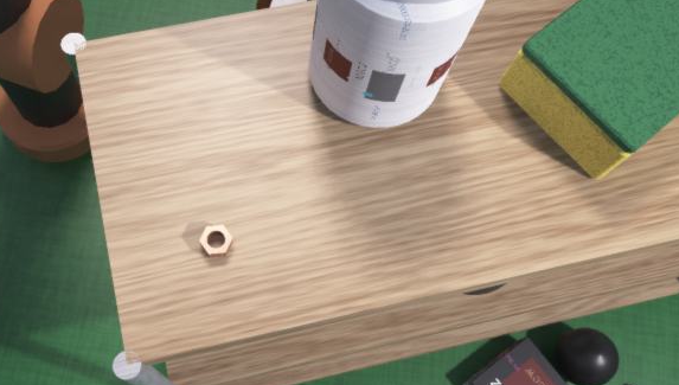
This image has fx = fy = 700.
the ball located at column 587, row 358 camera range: 62.8 centimeters
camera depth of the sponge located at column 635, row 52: 32.9 centimeters
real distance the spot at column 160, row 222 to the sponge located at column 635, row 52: 22.8 centimeters
